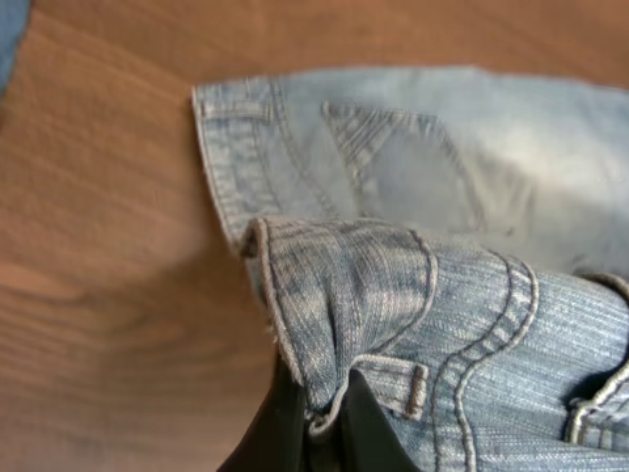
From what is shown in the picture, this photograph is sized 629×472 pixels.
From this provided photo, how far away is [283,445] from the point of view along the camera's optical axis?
0.06 m

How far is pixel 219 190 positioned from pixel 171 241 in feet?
0.16

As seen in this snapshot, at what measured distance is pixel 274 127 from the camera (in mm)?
320

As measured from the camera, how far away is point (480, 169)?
37.3cm

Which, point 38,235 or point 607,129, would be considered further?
point 607,129

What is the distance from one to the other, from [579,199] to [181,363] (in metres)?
0.38

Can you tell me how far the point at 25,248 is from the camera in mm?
262

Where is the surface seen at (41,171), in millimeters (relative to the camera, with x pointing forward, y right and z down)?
(272, -174, -41)

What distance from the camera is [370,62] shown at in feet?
1.18

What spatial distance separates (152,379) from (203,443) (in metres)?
0.05

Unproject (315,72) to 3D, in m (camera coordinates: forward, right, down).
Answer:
(0.342, 0.001, -0.131)

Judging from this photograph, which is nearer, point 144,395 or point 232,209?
point 144,395

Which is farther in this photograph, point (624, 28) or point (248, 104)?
point (624, 28)

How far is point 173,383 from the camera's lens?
0.28 meters

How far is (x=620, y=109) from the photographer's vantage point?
446 mm

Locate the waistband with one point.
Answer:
[347,302]

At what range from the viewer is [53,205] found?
0.889 feet

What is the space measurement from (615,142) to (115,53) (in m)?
0.47
